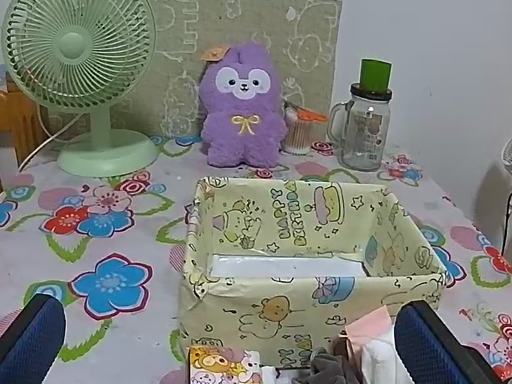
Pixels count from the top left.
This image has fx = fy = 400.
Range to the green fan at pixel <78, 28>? I'd estimate 45.1 centimeters.
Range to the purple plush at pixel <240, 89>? I'd estimate 63.3 centimeters.
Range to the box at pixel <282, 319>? I'd estimate 26.1 centimeters.
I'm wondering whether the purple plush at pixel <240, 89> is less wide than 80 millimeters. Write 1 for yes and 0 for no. 0
